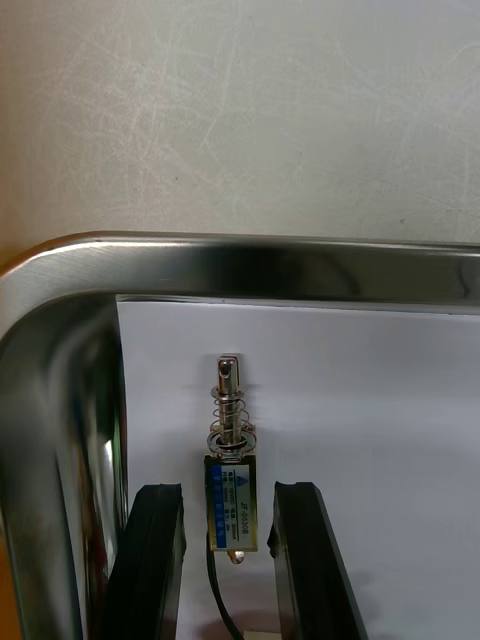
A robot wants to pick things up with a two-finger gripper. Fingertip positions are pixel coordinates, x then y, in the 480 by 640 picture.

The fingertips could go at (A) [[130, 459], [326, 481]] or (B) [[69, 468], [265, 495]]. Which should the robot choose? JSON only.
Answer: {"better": "A", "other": "blocked"}

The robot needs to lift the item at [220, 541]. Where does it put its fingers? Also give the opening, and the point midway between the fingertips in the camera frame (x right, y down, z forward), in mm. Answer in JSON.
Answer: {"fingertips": [[168, 458], [290, 456]], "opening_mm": 35, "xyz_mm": [0, 43, 113]}

